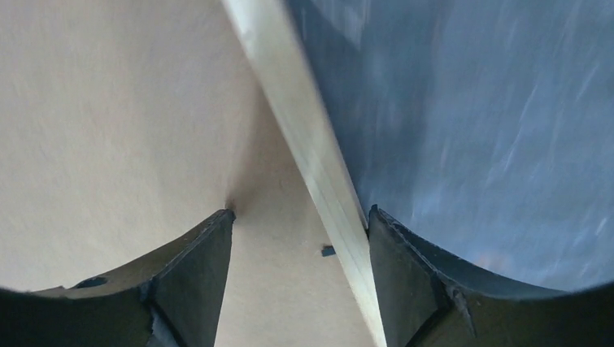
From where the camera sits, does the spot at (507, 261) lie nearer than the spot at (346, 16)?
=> no
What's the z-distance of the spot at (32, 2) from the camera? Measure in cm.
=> about 13 centimeters
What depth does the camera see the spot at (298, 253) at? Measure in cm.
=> about 18 centimeters
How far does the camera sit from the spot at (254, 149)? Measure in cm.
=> about 15 centimeters
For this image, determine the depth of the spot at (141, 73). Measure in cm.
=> about 13 centimeters
